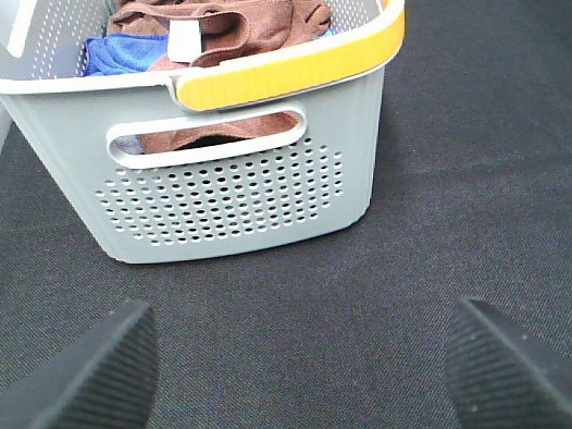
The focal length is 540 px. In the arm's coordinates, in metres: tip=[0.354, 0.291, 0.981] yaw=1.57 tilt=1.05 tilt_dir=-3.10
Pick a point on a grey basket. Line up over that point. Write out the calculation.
Grey basket: pixel (238, 193)
Going straight down, the gripper lands: below the image
Offset right in the image: about -0.052 m
Offset up in the image: about 0.190 m
Image right, in the arm's axes = (cos(yaw), sin(yaw)) = (cos(1.57), sin(1.57)) = (0.001, 1.000)
Image up, in the arm's axes = (-sin(yaw), cos(yaw)) = (-1.000, 0.001)
Move = offset right * image right + offset up * image up = -0.052 * (0.001, 1.000) + 0.190 * (-1.000, 0.001) = (-0.190, -0.052) m
Target = tip + move = (0.354, 0.291) + (-0.190, -0.052) = (0.164, 0.239) m
Distance to move = sqrt((-0.190)^2 + (-0.052)^2) = 0.197 m
Lined up before moving (within 0.02 m)? 0.197 >= 0.02, so no
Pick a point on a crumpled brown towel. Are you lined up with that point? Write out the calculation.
Crumpled brown towel: pixel (232, 15)
Going straight down, the gripper lands: below the image
Offset right in the image: about -0.066 m
Offset up in the image: about 0.364 m
Image right, in the arm's axes = (cos(yaw), sin(yaw)) = (cos(1.57), sin(1.57)) = (0.001, 1.000)
Image up, in the arm's axes = (-sin(yaw), cos(yaw)) = (-1.000, 0.001)
Move = offset right * image right + offset up * image up = -0.066 * (0.001, 1.000) + 0.364 * (-1.000, 0.001) = (-0.364, -0.066) m
Target = tip + move = (0.354, 0.291) + (-0.364, -0.066) = (-0.010, 0.225) m
Distance to move = sqrt((-0.364)^2 + (-0.066)^2) = 0.370 m
Lined up (within 0.02 m)? 0.370 >= 0.02, so no
